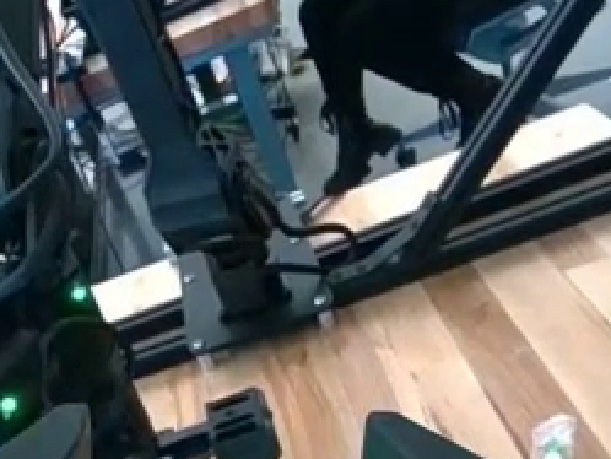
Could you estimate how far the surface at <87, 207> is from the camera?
Around 37.1 cm.
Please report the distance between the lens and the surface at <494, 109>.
65.4 cm, roughly.
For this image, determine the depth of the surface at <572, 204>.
Approximately 70.0 cm.
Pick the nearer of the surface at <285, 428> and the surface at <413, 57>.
The surface at <285, 428> sits closer.
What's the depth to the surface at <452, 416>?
It's roughly 55.7 cm from the lens.
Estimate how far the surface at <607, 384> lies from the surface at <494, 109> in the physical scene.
I get 22.5 cm.
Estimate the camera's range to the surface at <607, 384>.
I'd estimate 54.7 cm.
